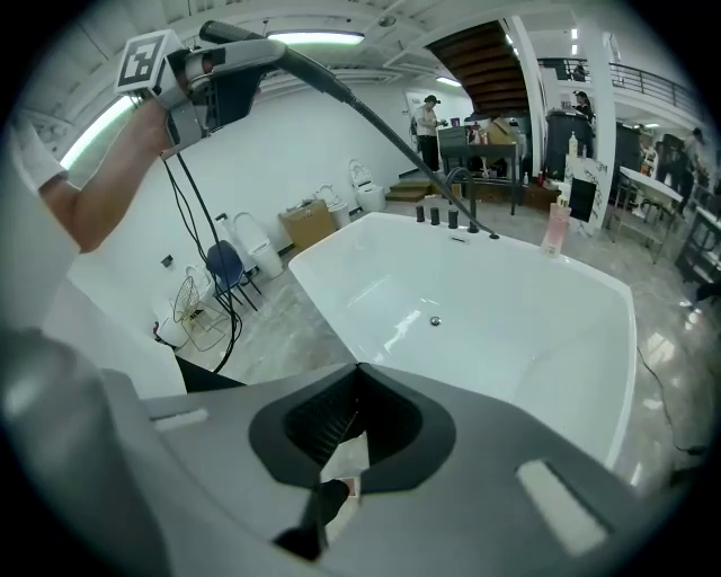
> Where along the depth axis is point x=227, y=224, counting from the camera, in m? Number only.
2.183
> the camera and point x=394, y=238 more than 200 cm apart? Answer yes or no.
No
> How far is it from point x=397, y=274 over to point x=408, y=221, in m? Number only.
0.400
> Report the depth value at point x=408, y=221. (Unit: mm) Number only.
947
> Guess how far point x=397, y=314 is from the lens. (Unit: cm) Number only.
105.2
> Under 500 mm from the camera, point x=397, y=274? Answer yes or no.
No
